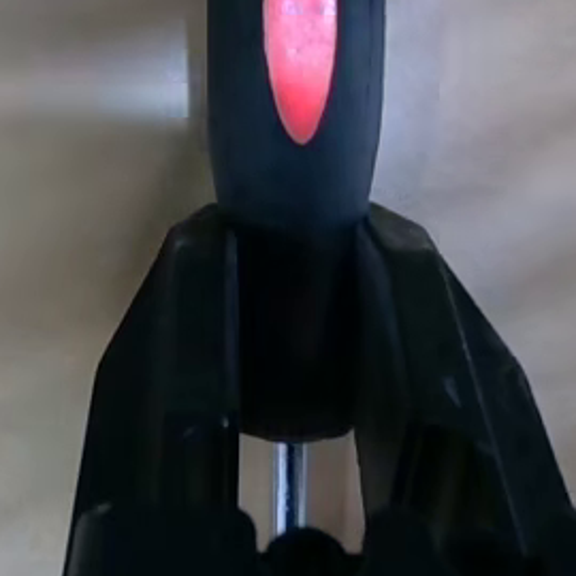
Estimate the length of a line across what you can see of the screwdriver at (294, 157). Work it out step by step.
Physical size: about 2.0 cm
Edge pixels: (212, 157), (374, 157)
Size in the image = 374 - 212 = 162 px
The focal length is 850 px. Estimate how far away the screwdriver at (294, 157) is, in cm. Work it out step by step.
Depth = focal length * physical size / size in the image = 850 * 2.0 / 162 = 10.5 cm
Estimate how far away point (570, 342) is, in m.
0.13
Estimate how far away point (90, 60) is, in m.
0.12
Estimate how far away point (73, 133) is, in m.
0.12
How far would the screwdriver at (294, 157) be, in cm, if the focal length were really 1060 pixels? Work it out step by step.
Depth = focal length * physical size / size in the image = 1060 * 2.0 / 162 = 13.1 cm
